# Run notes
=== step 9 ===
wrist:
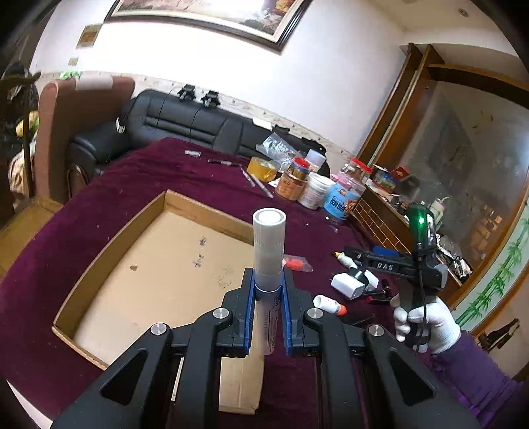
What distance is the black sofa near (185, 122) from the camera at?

132.0cm

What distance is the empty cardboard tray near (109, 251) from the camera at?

19.6cm

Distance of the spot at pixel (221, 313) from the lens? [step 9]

7.8cm

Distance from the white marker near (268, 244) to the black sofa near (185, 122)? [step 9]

157.4cm

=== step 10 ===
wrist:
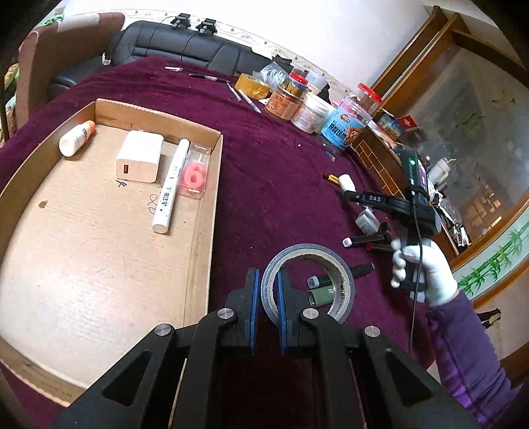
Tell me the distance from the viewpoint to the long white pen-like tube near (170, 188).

18.3cm

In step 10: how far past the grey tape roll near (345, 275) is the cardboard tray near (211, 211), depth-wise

4.7cm

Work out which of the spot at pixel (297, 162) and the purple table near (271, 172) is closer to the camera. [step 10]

the purple table near (271, 172)

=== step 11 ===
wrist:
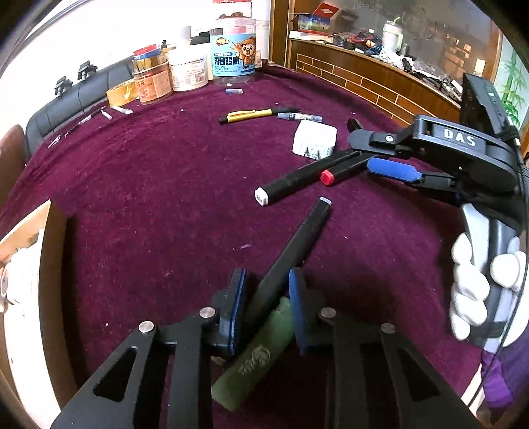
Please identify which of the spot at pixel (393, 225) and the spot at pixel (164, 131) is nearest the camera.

the spot at pixel (393, 225)

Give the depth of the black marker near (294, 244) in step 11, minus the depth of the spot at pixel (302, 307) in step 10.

5.8cm

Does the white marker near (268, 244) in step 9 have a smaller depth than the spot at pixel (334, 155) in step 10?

yes

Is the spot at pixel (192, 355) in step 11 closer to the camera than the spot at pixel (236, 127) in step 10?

yes

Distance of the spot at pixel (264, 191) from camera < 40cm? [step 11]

yes

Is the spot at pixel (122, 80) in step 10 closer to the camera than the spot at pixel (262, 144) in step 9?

yes

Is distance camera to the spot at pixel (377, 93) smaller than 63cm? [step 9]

no

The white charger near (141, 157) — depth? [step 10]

16.6cm

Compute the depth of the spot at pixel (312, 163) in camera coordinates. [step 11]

18.9cm

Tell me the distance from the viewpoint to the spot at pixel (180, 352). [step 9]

6.0cm

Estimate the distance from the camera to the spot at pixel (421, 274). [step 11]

13.8cm

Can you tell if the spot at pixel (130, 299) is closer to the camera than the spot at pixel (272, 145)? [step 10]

yes

